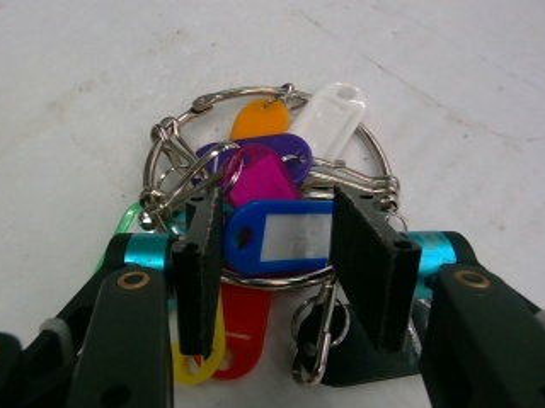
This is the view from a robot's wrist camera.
The white mat at <7, 102> or the spot at <285, 140>: which one is farther away from the camera?
(a) the white mat at <7, 102>
(b) the spot at <285, 140>
a
Is the spot at <75, 315> nearer the camera than the spot at <67, 277>, or is it the reverse?
(a) the spot at <75, 315>
(b) the spot at <67, 277>
a
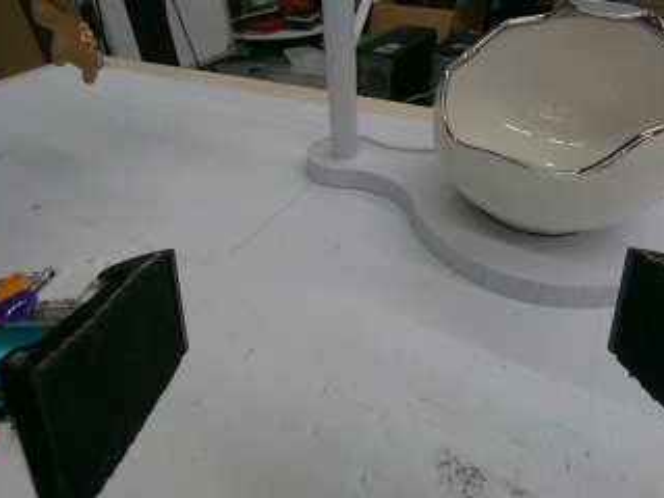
The bowl at <575, 115> or the spot at <71, 113>: which one is farther away from the camera?
(a) the spot at <71, 113>
(b) the bowl at <575, 115>
a
Is the spot at <162, 229> nearer the camera than the spot at <482, 409>, or is it the reverse?
(a) the spot at <482, 409>
(b) the spot at <162, 229>
a
